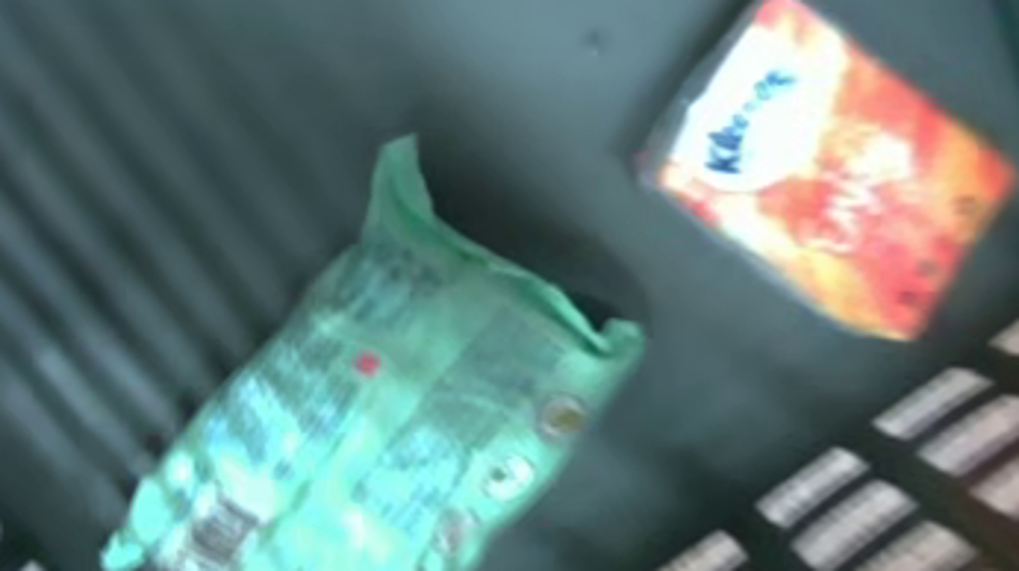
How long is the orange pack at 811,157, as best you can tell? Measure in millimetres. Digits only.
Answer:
76
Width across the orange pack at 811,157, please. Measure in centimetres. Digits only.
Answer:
5.1
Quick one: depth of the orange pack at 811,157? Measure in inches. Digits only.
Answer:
8.6
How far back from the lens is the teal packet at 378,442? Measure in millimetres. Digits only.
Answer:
223
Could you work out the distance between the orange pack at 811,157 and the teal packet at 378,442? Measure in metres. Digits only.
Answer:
0.120
